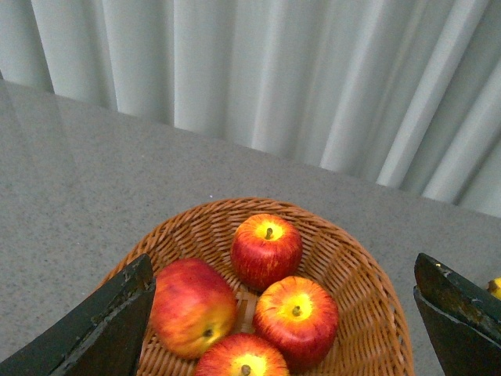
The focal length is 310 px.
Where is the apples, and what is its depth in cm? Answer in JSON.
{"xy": [266, 249], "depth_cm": 28.4}
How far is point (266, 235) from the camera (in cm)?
29.7
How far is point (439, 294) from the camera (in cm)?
8.6
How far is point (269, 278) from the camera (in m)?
0.286
